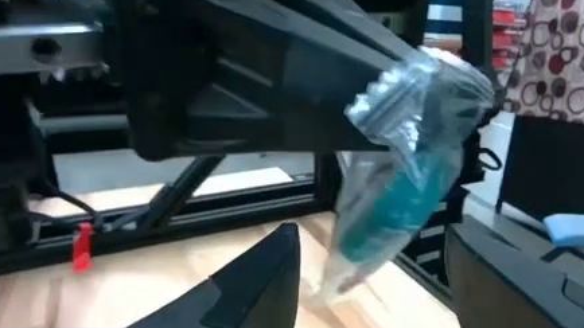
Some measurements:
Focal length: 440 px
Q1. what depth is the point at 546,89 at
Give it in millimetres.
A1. 1996

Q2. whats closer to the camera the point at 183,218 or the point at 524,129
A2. point at 183,218

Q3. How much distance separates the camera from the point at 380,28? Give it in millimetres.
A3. 103

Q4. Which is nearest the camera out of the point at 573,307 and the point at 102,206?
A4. point at 573,307

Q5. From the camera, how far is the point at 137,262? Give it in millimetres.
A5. 460

